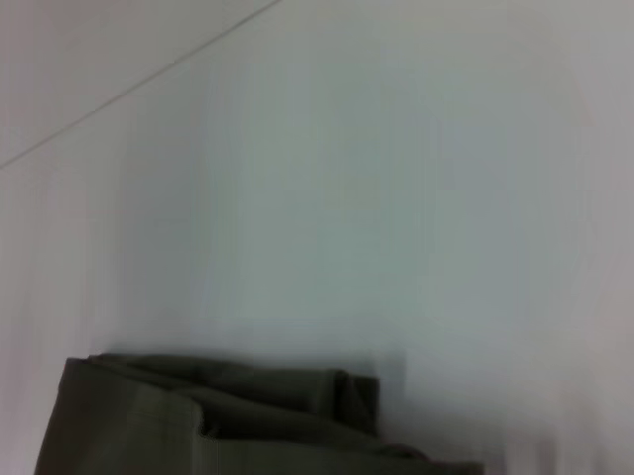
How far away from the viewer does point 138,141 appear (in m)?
0.429

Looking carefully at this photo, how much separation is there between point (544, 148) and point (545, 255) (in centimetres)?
4.3

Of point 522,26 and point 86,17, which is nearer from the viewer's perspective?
point 522,26

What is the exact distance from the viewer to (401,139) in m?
0.279

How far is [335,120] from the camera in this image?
0.309 m

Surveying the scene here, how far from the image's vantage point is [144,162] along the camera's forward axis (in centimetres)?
41.7

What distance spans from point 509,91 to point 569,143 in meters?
0.036

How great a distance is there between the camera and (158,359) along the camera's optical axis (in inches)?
13.15

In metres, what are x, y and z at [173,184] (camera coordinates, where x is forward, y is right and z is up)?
(0.387, -0.096, 0.035)

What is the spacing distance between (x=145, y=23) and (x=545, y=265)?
0.366 metres

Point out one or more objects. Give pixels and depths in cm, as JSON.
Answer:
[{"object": "shirt", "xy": [229, 415], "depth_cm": 25.0}]

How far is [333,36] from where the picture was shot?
0.325m

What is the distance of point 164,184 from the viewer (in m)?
0.394

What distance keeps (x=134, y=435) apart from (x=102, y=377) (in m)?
0.041

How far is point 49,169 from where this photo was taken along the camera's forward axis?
1.678ft

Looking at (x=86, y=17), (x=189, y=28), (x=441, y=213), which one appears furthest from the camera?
(x=86, y=17)

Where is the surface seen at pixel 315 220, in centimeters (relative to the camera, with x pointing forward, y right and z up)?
(30.2, -0.4, 1.0)

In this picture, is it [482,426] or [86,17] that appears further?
[86,17]
